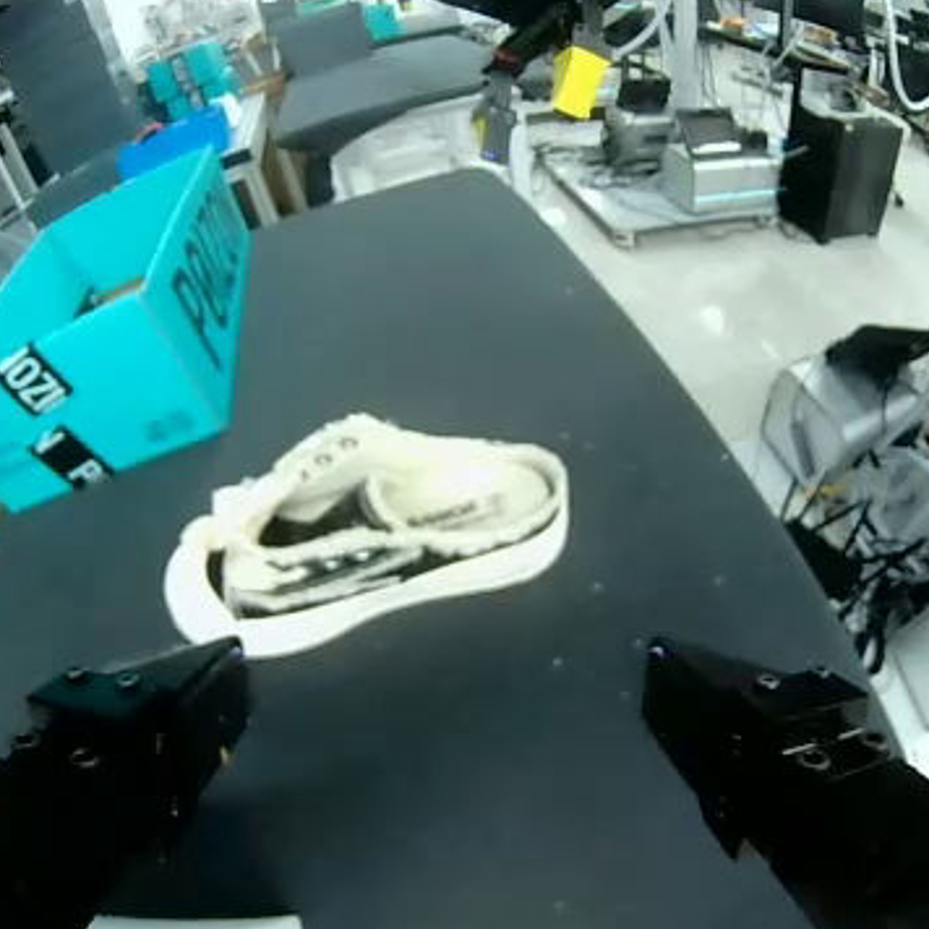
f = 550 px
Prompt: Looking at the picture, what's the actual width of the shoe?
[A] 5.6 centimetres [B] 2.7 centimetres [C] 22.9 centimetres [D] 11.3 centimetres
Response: [D]

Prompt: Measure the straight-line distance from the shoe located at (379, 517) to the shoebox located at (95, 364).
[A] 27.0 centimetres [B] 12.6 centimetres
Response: [A]

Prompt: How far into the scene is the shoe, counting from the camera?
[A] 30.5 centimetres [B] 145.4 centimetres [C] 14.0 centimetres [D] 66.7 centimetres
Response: [A]

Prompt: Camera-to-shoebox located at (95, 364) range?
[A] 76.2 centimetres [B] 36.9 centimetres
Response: [B]

